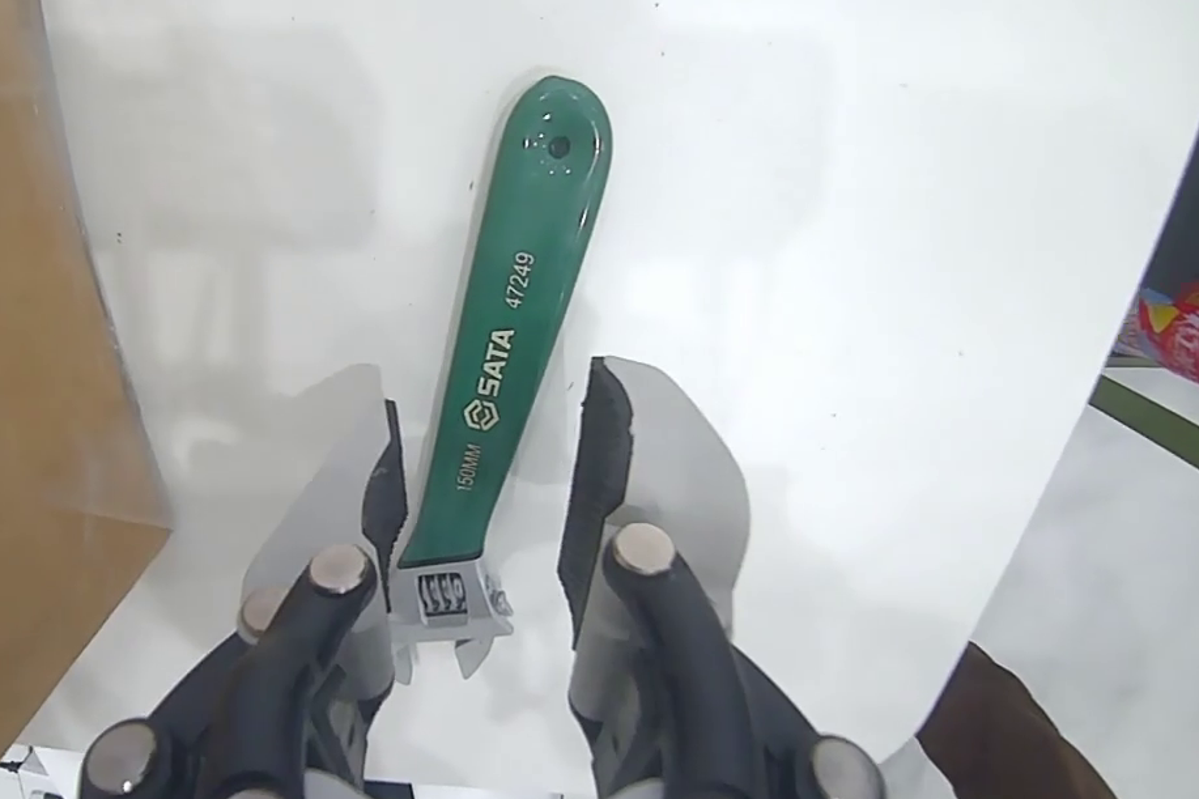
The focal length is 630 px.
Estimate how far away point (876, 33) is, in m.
0.110
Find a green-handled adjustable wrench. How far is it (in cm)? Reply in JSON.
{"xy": [553, 144], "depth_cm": 11.5}
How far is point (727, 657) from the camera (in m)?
0.073
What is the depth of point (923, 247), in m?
0.126
